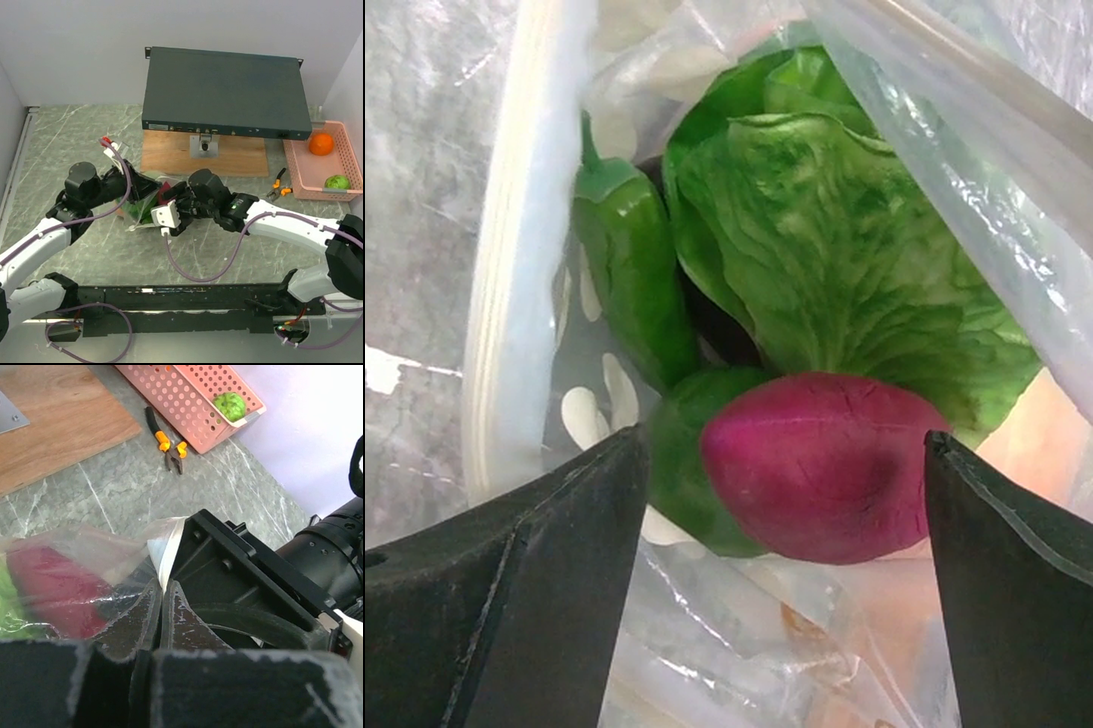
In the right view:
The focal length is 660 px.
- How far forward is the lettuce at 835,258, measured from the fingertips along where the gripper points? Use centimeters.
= 4.3
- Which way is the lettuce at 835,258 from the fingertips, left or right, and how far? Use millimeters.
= right 13
